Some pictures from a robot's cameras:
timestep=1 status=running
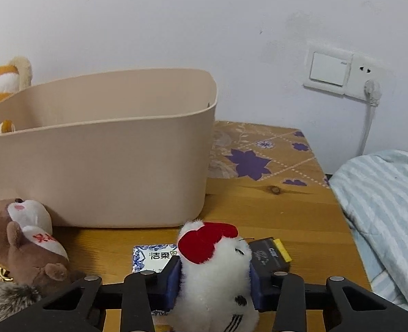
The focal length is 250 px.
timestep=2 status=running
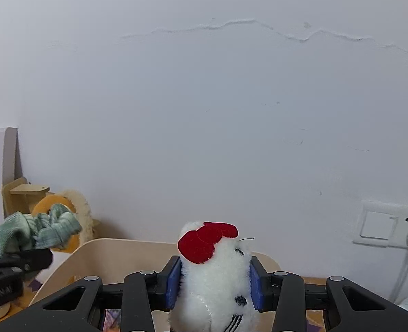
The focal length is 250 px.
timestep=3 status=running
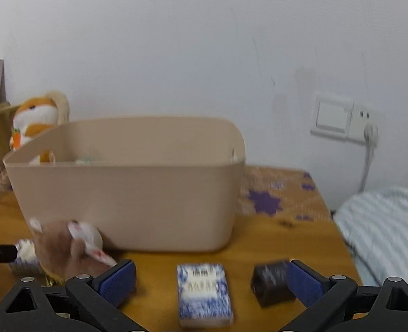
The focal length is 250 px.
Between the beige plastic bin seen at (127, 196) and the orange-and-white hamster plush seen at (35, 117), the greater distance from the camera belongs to the orange-and-white hamster plush.
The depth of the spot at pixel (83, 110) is 55.3 cm.
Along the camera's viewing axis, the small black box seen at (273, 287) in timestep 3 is 20.8 cm out.
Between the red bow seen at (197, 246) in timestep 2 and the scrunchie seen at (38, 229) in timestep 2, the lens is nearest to the red bow.
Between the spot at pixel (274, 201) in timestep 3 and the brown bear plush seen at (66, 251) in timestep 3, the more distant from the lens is the spot at pixel (274, 201) in timestep 3.
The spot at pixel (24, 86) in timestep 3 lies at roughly 53.7 cm from the camera.
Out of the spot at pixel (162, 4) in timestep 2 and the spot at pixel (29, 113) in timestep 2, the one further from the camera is the spot at pixel (29, 113) in timestep 2.
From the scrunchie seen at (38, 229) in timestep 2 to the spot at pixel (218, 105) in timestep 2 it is 33.0 cm.
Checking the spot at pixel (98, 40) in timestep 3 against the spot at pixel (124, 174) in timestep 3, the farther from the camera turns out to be the spot at pixel (98, 40) in timestep 3.
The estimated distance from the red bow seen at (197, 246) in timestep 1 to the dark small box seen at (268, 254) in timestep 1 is 8.0 cm.
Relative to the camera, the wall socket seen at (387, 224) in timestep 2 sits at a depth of 39.5 cm.
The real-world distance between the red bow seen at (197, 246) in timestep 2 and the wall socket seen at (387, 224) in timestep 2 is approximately 45.1 cm.
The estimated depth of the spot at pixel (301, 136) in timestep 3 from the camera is 51.8 cm.
